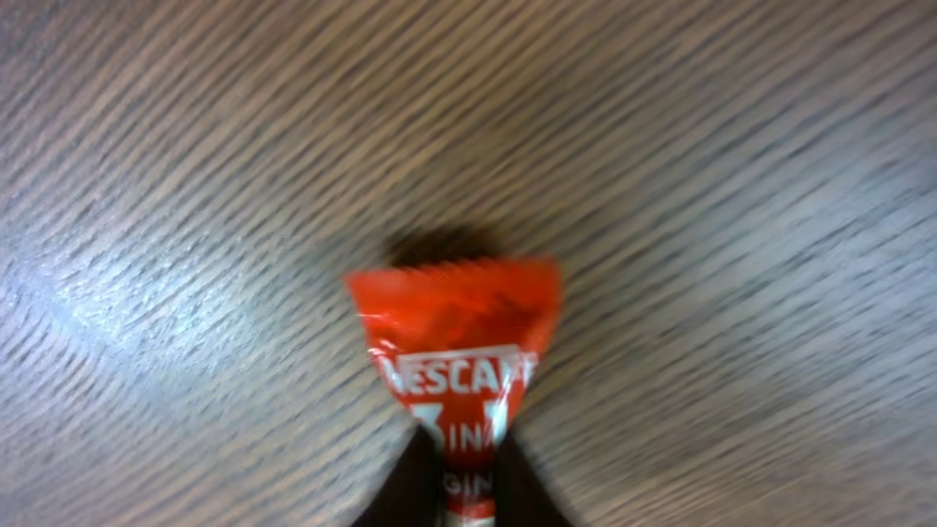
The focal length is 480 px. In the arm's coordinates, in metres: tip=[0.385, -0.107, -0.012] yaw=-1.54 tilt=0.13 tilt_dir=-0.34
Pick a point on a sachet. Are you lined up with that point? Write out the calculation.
Sachet: pixel (454, 337)
Spot straight below the gripper: (463, 436)
Gap right in the image ≈ -0.002 m
Gap up in the image ≈ 0.027 m
Image right, in the arm's axes = (cos(yaw), sin(yaw)) = (cos(-1.54), sin(-1.54)) = (0.031, -1.000)
Image up, in the arm's axes = (-sin(yaw), cos(yaw)) = (1.000, 0.031)
Move = gap right · image right + gap up · image up = -0.002 · (0.031, -1.000) + 0.027 · (1.000, 0.031) = (0.027, 0.003) m
New position = tip + move = (0.385, -0.107) + (0.027, 0.003) = (0.412, -0.104) m
Length of the move = √(0.027² + 0.003²) = 0.027 m
Lined up (within 0.02 m)? 0.027 ≥ 0.02, so no
